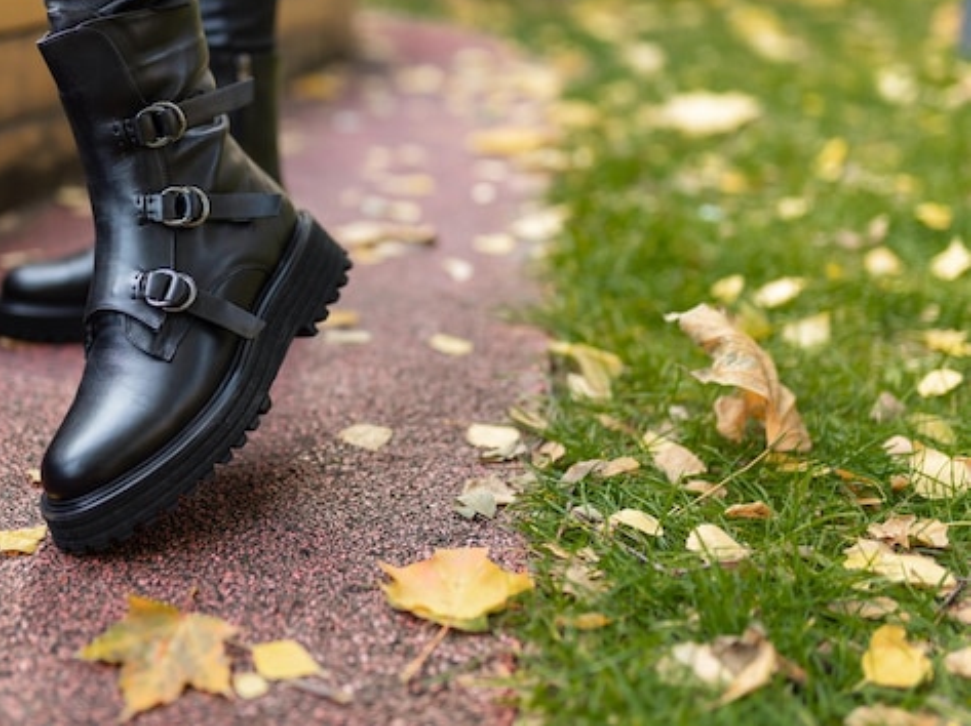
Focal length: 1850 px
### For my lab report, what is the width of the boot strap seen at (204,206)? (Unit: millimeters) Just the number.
17

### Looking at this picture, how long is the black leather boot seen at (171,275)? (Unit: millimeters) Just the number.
286

